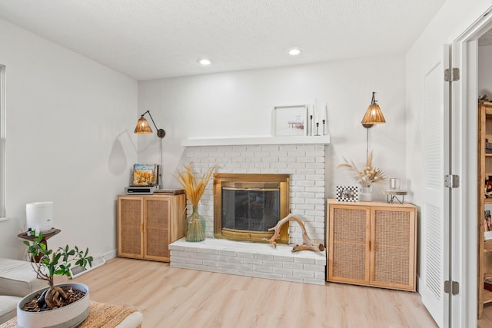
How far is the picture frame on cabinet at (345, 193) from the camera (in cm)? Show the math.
Endpoints: (335, 193), (358, 193)
Actual size ≈ 25.8 cm
Apparent size = 358 - 335 = 23 px
Focal length ≈ 270 px
Distance = focal length × actual size / apparent size = 270 × 25.8 / 23 = 302.9 cm
